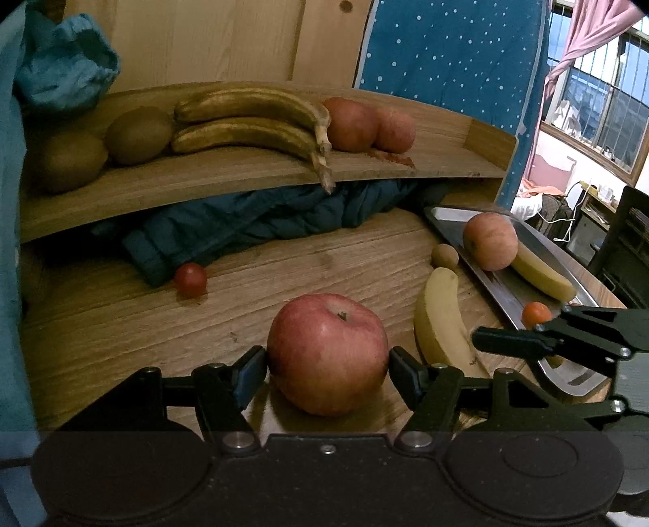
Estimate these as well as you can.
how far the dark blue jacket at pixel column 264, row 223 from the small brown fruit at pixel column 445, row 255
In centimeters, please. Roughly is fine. 18
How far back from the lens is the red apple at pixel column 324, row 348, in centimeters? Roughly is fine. 13
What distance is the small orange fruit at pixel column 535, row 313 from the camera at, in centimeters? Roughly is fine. 23
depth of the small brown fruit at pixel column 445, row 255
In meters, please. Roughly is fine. 0.28
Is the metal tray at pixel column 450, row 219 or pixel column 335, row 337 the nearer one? pixel column 335, row 337
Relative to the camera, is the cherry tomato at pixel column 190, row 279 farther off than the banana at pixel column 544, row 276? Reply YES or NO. NO.
